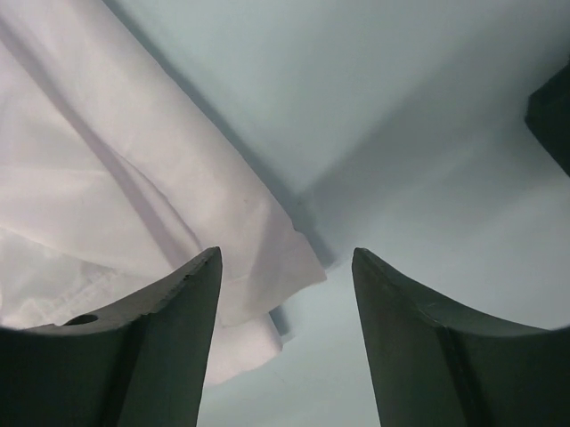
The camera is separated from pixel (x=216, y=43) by 18.1cm.
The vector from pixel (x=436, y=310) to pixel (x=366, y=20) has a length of 13.6cm.
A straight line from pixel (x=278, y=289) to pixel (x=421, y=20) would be 15.5cm long.
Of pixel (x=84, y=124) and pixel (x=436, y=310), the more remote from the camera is pixel (x=84, y=124).
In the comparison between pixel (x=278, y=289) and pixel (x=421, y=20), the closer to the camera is pixel (x=421, y=20).
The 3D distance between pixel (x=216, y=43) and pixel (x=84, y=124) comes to 9.8cm.
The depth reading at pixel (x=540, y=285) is 18.3cm.
